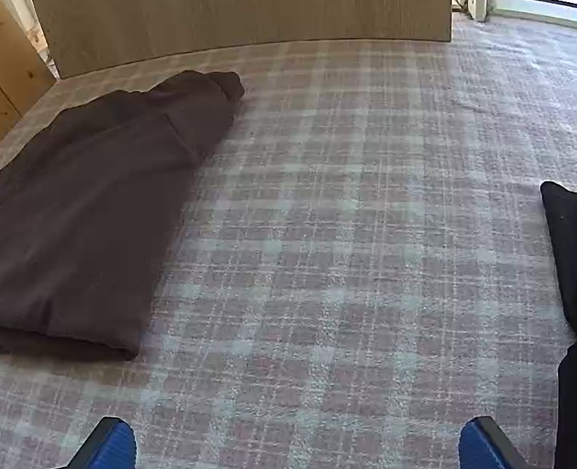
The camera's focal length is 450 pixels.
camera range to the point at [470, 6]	50.9 cm.
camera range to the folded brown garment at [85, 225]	28.4 cm.
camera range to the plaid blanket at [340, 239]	30.2 cm.
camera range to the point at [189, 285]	29.7 cm.
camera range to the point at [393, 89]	41.4 cm.
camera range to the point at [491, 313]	24.8 cm.
